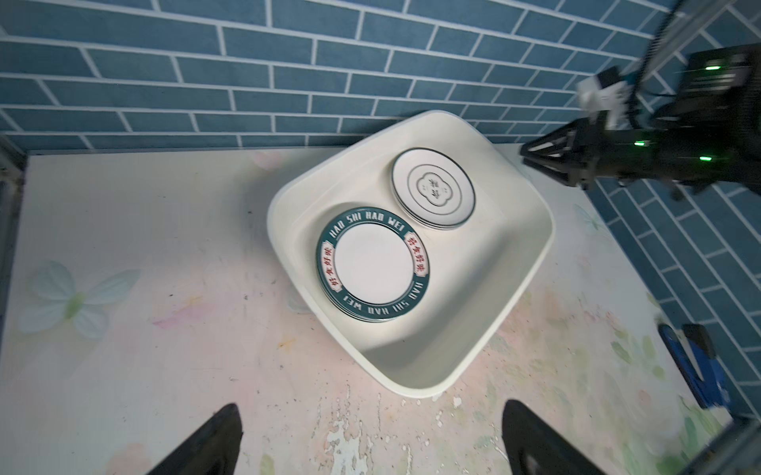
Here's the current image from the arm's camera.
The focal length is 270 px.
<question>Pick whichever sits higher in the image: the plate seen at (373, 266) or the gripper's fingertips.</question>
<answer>the plate seen at (373, 266)</answer>
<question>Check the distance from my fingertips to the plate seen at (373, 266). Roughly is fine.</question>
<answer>0.33 m</answer>
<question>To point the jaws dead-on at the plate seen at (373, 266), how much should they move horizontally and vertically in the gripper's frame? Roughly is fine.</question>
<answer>right by 0.01 m, down by 0.11 m</answer>
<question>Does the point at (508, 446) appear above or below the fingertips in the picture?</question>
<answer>below</answer>
